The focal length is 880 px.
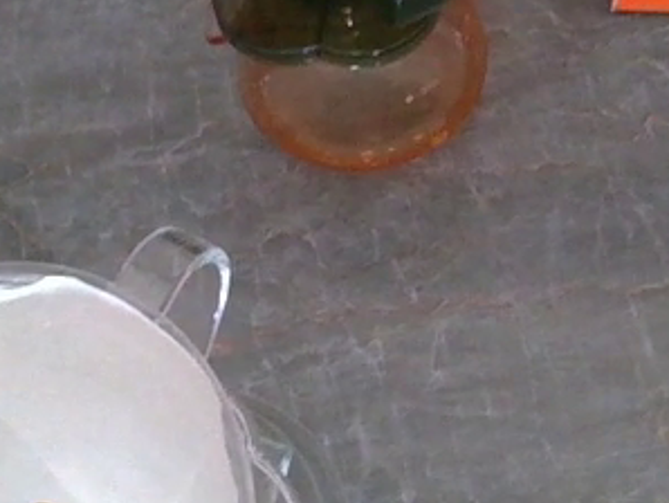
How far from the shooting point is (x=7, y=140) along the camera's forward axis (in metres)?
0.390

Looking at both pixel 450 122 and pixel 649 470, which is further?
pixel 450 122

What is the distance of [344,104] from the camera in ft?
1.181

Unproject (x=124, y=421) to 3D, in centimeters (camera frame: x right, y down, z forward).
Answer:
(-4.1, 3.3, 17.6)

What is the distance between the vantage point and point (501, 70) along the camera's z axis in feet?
1.209

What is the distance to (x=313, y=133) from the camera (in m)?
0.358

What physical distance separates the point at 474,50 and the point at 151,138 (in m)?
0.142

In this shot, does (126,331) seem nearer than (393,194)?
Yes

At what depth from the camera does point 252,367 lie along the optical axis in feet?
1.120

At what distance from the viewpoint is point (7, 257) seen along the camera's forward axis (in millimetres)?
371

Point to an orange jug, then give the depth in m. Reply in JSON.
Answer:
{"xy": [364, 106], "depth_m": 0.357}

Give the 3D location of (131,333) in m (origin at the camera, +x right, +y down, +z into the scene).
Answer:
(-0.037, 0.015, 0.162)

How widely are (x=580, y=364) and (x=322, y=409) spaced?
0.098 m

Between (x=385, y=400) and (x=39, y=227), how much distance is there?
164mm

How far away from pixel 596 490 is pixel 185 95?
233 mm

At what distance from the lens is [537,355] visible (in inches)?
12.90

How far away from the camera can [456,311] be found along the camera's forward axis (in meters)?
0.338

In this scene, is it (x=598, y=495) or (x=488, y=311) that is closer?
(x=598, y=495)
